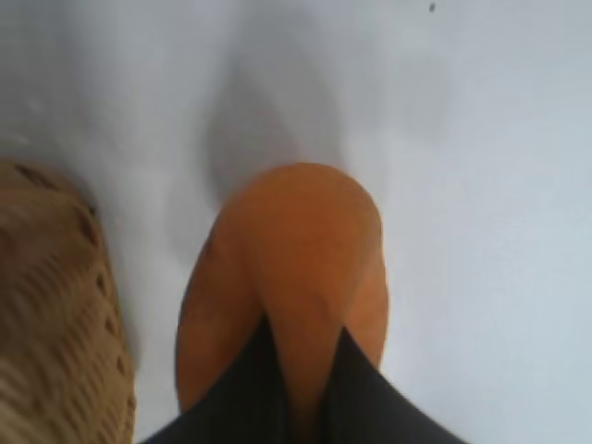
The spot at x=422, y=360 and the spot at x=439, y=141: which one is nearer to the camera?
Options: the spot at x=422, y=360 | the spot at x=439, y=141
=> the spot at x=439, y=141
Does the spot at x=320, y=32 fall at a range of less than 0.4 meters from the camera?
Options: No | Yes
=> Yes
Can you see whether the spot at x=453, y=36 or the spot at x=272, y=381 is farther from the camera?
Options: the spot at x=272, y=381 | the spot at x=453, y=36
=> the spot at x=453, y=36
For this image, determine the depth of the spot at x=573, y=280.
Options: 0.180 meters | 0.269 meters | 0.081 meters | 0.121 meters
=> 0.180 meters
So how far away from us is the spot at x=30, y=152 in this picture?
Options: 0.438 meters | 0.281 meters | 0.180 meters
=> 0.180 meters
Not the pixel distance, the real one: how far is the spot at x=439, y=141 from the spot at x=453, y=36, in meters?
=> 0.034 meters.
